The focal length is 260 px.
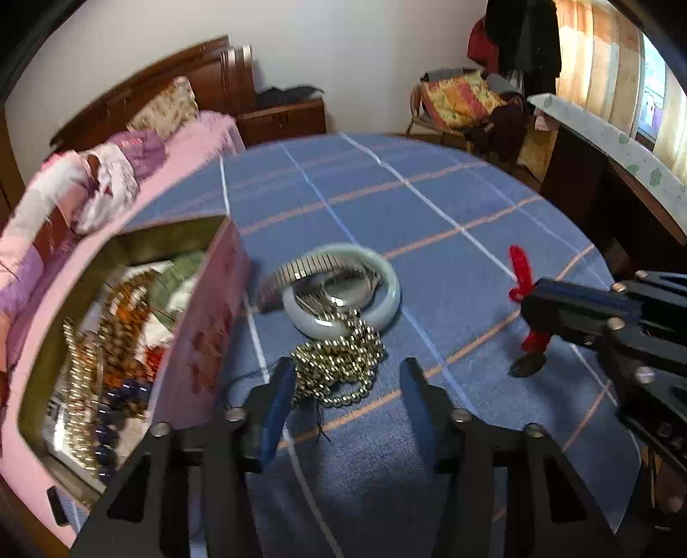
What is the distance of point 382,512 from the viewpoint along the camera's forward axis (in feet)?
0.30

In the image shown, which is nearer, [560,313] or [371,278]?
[560,313]

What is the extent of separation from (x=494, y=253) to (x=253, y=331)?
19.0 centimetres

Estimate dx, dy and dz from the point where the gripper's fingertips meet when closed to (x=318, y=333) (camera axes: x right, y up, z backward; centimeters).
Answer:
(-1.5, 1.5, -1.1)

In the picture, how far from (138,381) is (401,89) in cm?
225.8

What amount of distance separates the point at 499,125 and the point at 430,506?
1.35m

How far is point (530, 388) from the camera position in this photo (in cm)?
12.1

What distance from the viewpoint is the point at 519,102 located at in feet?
2.70

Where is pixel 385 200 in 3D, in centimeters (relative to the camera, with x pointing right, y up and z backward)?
(3.8, 9.1, -23.9)

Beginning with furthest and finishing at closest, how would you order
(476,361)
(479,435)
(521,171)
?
(521,171) → (476,361) → (479,435)

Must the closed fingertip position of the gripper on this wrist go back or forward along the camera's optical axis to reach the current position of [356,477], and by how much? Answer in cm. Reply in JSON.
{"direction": "back", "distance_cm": 2.8}

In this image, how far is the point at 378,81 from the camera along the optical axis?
148.5 cm

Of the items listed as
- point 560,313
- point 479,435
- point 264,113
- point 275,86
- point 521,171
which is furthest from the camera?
point 521,171

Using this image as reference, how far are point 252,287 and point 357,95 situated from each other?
2.04 meters

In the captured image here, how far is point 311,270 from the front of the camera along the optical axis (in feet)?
0.53

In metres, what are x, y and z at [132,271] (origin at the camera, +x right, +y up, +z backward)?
(-0.204, 0.024, -0.191)

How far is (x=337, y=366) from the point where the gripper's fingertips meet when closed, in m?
0.004

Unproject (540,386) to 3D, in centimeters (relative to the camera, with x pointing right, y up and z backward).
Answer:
(11.7, -5.4, -12.0)

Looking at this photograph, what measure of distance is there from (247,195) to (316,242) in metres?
0.12

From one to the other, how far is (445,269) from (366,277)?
0.201 ft

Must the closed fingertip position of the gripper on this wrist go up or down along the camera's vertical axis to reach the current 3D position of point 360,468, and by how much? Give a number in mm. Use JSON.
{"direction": "down", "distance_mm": 46}

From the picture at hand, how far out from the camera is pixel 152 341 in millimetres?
147

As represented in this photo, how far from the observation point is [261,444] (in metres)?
0.07

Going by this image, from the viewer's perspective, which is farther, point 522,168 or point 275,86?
point 522,168

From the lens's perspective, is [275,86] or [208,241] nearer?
[208,241]

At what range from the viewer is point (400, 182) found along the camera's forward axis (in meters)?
0.26

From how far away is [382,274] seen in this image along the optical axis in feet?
0.55
